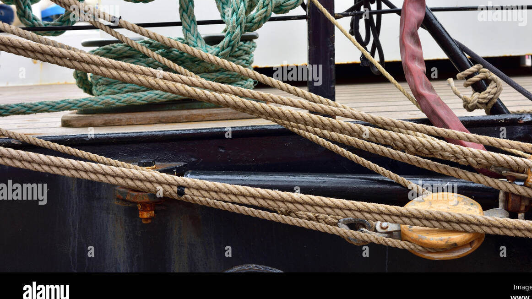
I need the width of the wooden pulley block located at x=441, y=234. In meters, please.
0.14 meters

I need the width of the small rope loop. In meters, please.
0.11 meters

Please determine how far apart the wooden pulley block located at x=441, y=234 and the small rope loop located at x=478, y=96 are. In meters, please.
0.45 meters

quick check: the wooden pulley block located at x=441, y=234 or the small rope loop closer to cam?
the wooden pulley block

